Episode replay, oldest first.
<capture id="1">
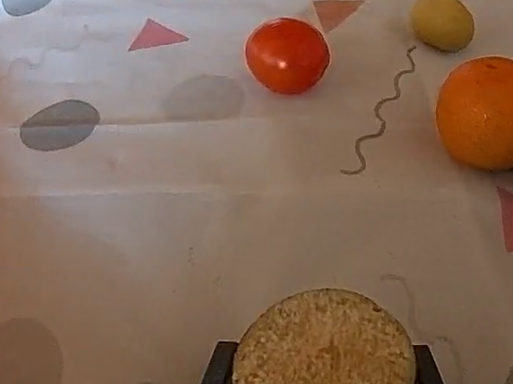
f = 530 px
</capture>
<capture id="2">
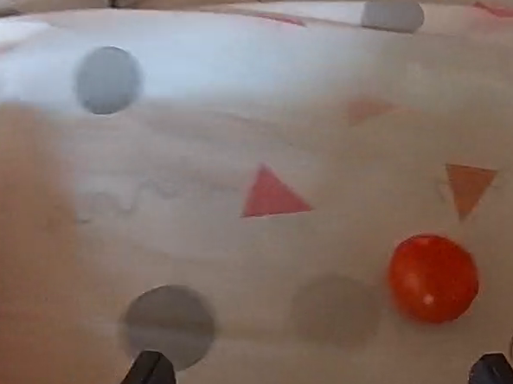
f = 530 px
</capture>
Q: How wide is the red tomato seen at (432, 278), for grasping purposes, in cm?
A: 3.1 cm
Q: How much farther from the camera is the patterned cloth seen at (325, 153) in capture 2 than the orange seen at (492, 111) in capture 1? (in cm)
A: 6.0 cm
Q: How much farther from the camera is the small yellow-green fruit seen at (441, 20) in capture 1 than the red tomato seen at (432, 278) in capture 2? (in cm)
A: 4.4 cm
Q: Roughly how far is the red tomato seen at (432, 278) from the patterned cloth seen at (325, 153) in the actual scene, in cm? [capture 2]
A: 7.6 cm
